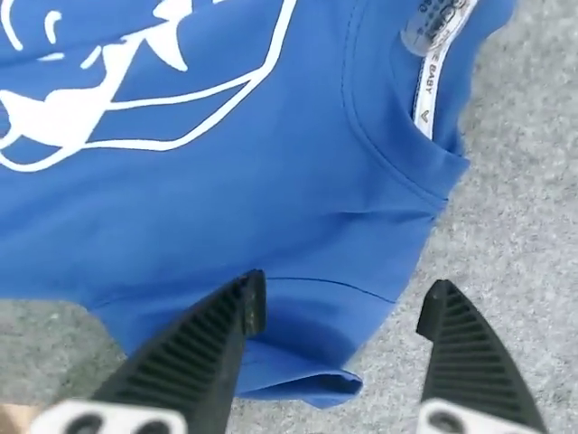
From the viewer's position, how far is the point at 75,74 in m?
0.156

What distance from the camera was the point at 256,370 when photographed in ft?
0.601

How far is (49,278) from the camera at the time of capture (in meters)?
0.171

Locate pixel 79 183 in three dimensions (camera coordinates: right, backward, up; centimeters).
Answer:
(-8.8, -16.5, 1.4)

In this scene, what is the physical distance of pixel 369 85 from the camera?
0.179 m

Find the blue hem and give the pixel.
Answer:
(307, 362)

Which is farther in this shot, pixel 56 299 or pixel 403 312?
pixel 403 312

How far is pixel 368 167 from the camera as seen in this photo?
18.7 centimetres

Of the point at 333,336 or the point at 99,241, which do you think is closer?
the point at 99,241

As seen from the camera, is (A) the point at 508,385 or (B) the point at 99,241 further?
(B) the point at 99,241

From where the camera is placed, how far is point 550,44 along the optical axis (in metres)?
0.190

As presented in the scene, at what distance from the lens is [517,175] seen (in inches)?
8.04

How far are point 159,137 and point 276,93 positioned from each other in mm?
52

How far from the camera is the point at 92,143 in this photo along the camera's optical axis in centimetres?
16.3

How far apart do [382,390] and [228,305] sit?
14.7 centimetres

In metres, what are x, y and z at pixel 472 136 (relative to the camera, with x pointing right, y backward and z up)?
(0.083, -0.194, 0.039)

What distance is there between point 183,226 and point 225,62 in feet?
0.231

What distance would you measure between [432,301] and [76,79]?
151mm
